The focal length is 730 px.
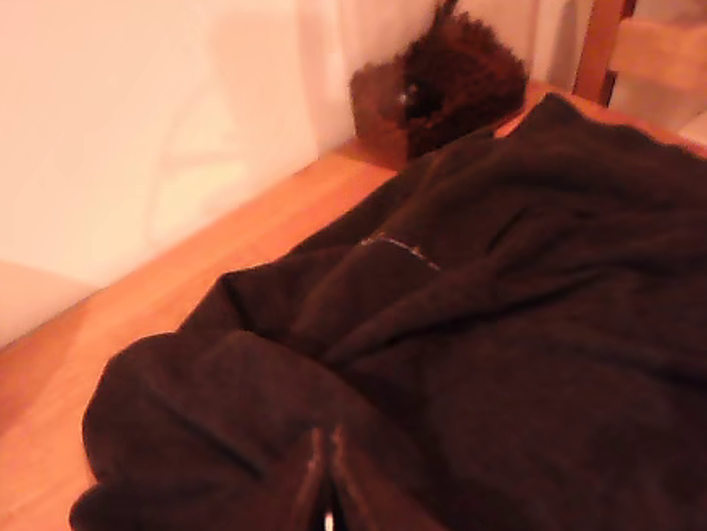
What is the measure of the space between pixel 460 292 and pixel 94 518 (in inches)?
9.53

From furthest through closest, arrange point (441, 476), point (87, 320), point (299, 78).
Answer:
point (299, 78)
point (87, 320)
point (441, 476)

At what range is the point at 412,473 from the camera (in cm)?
36.5

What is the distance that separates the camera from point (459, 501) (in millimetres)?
368

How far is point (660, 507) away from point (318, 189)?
33.5 cm

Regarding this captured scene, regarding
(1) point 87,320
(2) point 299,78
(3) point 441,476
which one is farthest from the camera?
(2) point 299,78

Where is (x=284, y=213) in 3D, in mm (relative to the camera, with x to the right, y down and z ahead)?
(-53, -40, 570)

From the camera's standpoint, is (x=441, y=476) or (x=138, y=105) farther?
(x=138, y=105)

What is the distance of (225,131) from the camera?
1.956ft

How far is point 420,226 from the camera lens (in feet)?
1.59

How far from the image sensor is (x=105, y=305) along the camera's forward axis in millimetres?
509

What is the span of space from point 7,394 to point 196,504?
17.9 centimetres

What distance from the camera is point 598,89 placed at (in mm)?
685

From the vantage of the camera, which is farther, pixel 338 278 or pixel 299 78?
pixel 299 78

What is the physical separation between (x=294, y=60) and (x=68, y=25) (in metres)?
0.20

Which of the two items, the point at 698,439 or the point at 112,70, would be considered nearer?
the point at 698,439

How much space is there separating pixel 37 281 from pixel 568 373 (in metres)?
0.37

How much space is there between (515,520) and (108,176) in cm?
37.0

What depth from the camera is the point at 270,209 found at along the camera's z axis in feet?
1.89

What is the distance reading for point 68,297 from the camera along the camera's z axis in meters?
0.55

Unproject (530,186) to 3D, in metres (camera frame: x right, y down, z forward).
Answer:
(0.120, -0.054, 0.519)

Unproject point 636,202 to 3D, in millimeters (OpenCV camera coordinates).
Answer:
(182, -40, 495)

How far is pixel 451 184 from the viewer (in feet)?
1.69
